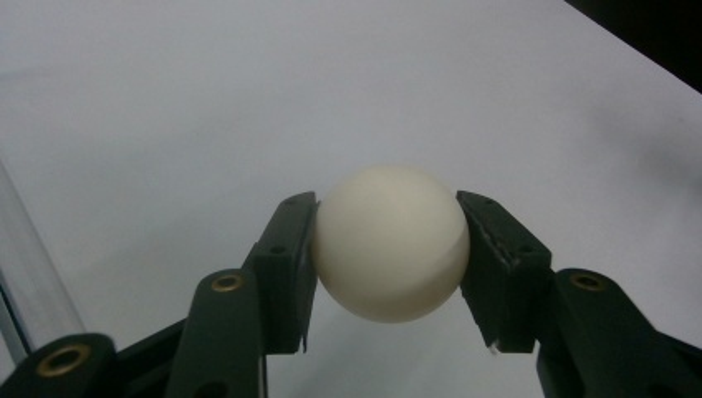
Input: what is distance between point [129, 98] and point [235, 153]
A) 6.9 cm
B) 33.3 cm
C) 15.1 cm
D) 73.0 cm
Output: A) 6.9 cm
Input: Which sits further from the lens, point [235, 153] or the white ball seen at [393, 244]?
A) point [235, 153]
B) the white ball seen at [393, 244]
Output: A) point [235, 153]
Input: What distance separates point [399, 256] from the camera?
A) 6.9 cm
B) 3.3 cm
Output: A) 6.9 cm
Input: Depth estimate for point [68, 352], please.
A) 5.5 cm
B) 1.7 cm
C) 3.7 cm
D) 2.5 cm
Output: A) 5.5 cm
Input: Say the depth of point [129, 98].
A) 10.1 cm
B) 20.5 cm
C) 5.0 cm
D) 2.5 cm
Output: B) 20.5 cm
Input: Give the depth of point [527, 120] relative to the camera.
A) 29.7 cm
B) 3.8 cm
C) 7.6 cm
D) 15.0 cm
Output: A) 29.7 cm
